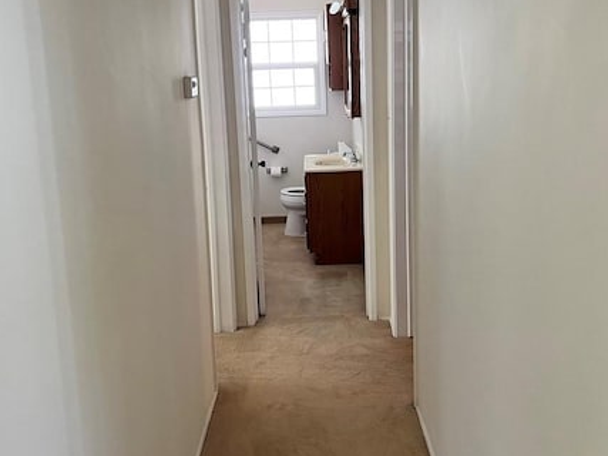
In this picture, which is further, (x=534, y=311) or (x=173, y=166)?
(x=173, y=166)

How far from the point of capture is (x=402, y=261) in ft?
12.5

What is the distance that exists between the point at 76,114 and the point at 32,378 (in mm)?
541

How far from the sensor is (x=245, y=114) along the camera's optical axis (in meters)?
3.75

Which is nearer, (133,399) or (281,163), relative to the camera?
(133,399)

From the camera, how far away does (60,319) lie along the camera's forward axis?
1.31m

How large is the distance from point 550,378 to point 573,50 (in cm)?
62

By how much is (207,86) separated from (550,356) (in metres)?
2.66

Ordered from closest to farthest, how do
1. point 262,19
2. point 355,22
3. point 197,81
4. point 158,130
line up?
point 158,130
point 197,81
point 355,22
point 262,19

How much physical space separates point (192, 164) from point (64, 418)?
5.06 feet

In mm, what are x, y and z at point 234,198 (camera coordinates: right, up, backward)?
(-402, 170, -3858)

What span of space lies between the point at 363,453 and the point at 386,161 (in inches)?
65.7

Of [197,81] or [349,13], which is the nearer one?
[197,81]

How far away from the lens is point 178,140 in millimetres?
2465

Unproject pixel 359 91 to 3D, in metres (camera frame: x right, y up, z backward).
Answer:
(0.37, 0.90, -4.36)

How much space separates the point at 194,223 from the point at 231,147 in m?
1.11

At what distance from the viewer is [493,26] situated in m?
1.57

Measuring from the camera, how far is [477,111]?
1.76 meters

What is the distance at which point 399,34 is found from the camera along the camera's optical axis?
11.3ft

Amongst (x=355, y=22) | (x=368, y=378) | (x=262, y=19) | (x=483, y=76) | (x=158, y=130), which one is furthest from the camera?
(x=262, y=19)

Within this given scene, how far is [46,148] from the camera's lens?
1.23 m

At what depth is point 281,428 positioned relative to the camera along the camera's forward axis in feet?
9.77

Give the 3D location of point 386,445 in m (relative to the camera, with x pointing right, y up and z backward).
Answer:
(0.34, -0.90, -2.82)
